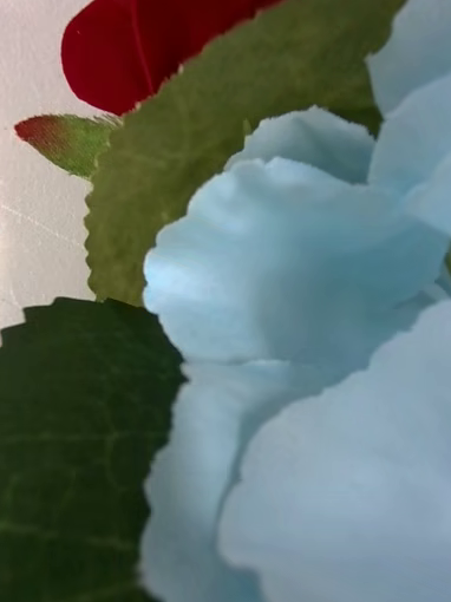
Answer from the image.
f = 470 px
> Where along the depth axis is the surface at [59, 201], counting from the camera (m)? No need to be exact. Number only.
0.10
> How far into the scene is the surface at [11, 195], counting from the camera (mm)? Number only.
103
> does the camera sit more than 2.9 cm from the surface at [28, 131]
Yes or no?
yes
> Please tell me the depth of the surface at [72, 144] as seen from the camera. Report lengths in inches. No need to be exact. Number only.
3
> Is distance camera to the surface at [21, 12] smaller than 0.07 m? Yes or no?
no
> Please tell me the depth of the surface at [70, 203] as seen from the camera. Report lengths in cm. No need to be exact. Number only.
10
